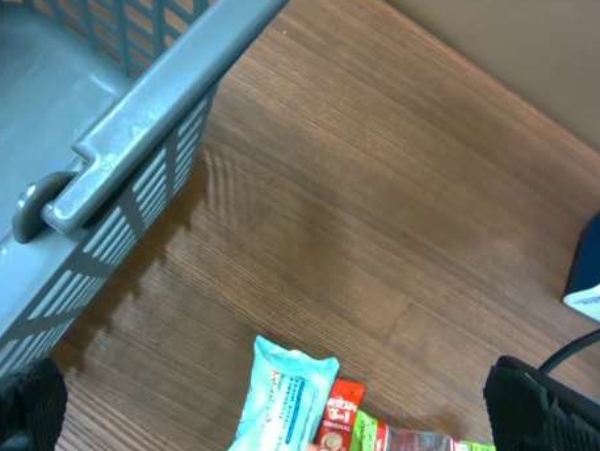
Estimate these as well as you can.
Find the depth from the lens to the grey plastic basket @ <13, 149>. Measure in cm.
around 34.6 centimetres
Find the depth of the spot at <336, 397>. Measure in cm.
around 38.1 centimetres
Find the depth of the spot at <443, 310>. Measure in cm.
around 42.9 centimetres
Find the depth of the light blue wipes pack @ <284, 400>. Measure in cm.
around 35.6 centimetres
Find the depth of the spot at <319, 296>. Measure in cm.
around 40.4 centimetres
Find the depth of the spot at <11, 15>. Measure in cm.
around 36.2 centimetres
